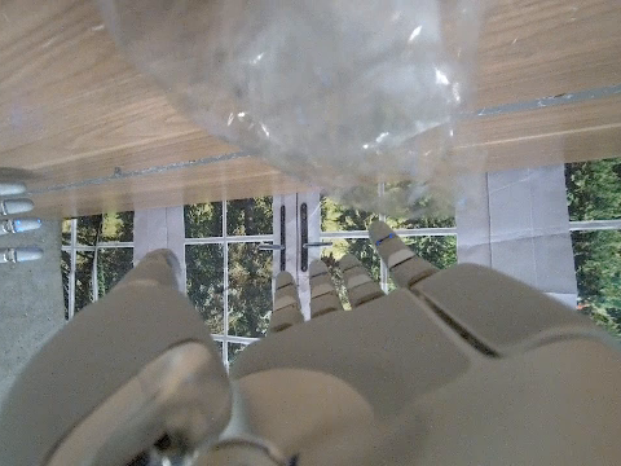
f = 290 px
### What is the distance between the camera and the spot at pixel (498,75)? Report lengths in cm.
Close to 20.3 centimetres.

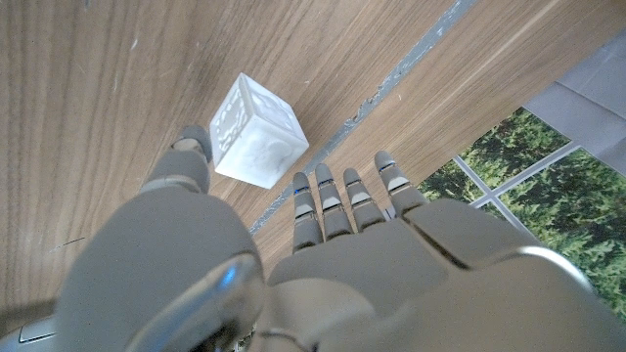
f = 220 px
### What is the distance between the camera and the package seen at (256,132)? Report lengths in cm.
Close to 15.0 centimetres.

